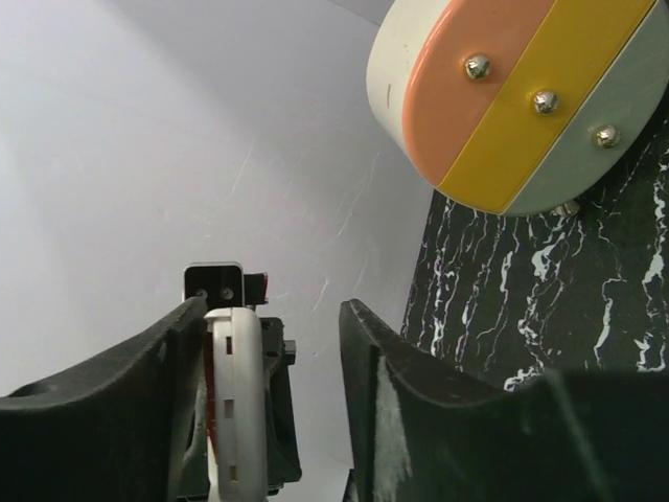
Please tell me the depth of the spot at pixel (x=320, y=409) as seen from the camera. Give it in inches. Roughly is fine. 29 in.
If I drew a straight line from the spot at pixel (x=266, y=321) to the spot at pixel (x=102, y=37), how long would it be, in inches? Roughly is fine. 22 in.
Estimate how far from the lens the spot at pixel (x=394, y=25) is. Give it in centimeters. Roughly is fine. 48 cm.
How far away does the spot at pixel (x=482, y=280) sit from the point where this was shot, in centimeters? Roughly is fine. 62 cm.
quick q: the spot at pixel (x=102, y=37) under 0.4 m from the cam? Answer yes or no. No.
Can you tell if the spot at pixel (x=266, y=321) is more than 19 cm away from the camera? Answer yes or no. Yes.
